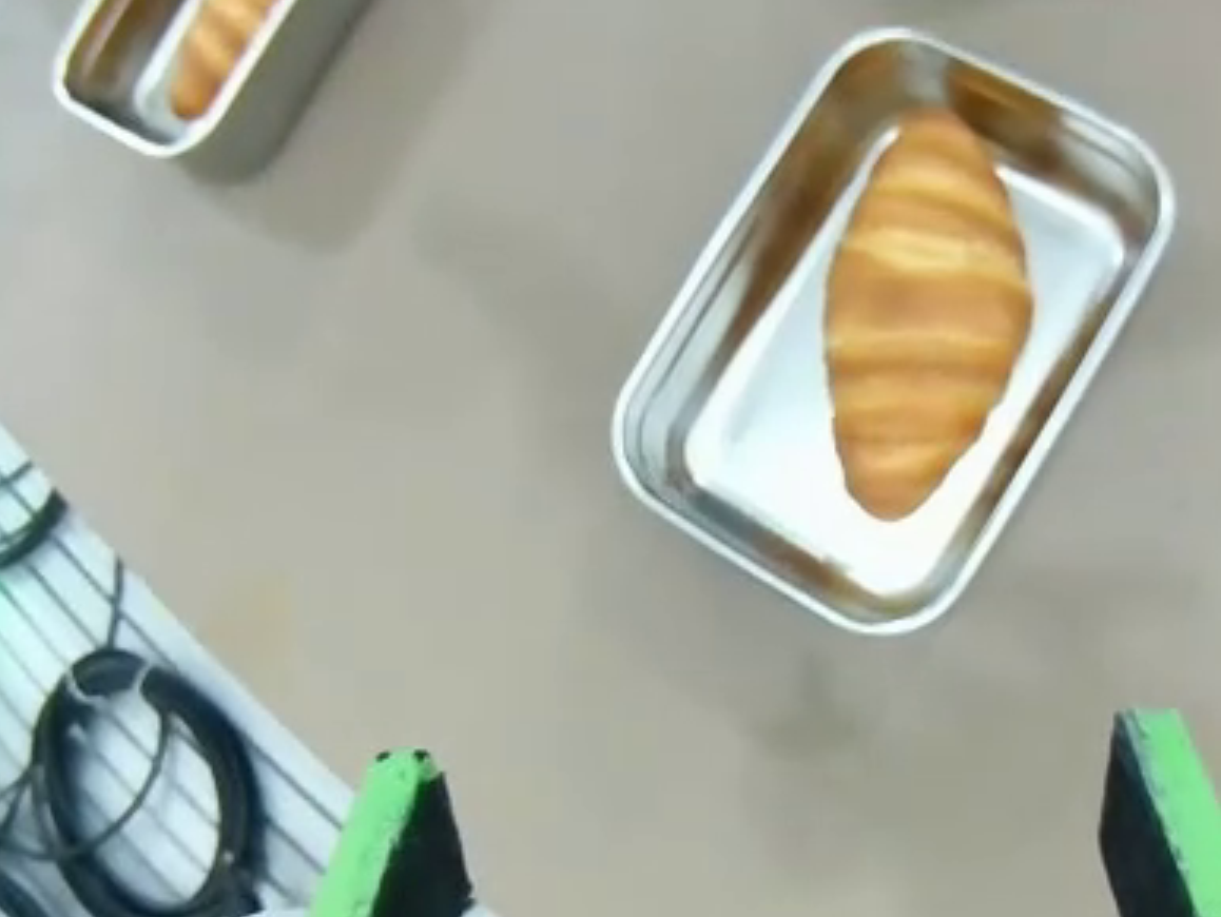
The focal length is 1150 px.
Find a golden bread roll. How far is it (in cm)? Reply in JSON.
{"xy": [931, 295], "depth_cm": 36.4}
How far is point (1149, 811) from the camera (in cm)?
11.5
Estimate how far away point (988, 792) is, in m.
0.393
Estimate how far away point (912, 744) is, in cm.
40.0
